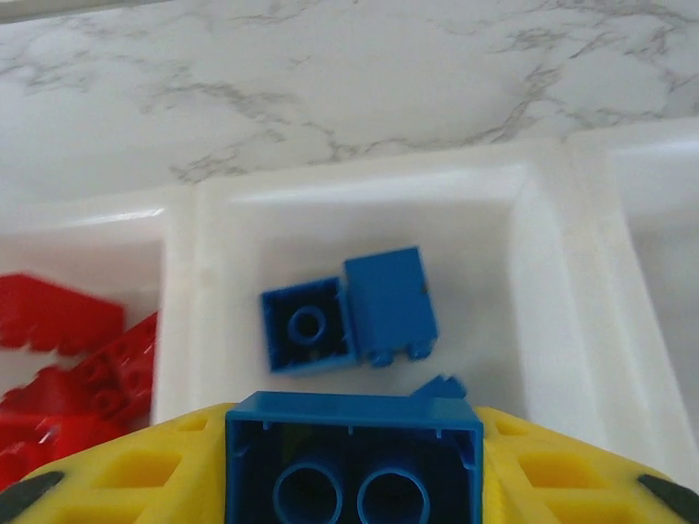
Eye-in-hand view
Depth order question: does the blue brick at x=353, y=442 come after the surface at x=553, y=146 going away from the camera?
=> No.
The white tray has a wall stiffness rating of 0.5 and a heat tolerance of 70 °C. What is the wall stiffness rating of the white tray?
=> 0.5
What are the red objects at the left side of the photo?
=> Toy building bricks
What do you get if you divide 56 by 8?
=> Dividing 56 by 8 gives 7.
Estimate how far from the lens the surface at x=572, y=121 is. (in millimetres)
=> 224mm.
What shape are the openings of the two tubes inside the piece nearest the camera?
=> Round
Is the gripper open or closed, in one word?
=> Closed
